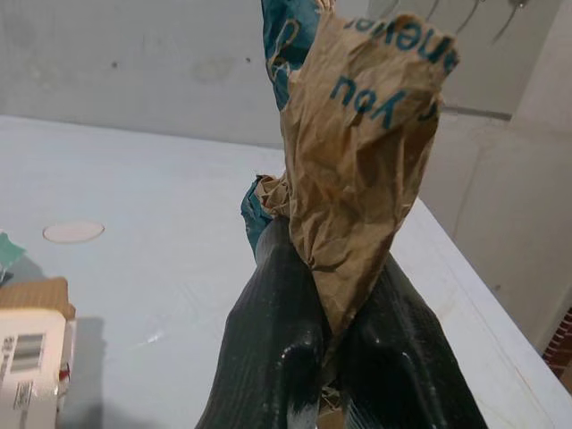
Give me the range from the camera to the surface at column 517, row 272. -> 33.3 inches
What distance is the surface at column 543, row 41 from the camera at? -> 25.4 inches
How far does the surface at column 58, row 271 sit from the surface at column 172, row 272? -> 3.3 inches
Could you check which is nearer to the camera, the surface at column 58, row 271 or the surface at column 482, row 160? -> the surface at column 58, row 271
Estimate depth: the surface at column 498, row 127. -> 29.5 inches
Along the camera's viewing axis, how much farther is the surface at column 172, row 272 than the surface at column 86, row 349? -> 3.1 inches
